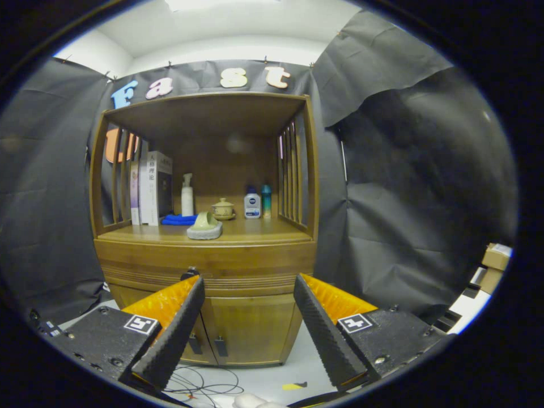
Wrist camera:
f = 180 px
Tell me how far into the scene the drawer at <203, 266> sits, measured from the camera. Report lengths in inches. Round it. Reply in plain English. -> Looking through the camera, the drawer at <203, 266> is about 13 inches away.
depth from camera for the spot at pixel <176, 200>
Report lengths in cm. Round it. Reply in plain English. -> In this image, the depth of the spot at pixel <176, 200> is roughly 71 centimeters.
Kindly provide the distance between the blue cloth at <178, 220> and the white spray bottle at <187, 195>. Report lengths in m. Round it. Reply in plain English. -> The blue cloth at <178, 220> and the white spray bottle at <187, 195> sit about 0.13 meters from each other.
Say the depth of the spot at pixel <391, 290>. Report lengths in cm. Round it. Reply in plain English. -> The depth of the spot at pixel <391, 290> is 61 centimeters.
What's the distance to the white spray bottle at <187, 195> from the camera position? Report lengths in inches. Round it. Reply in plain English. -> The distance from the camera to the white spray bottle at <187, 195> is 26 inches.
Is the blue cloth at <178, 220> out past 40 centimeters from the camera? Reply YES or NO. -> YES
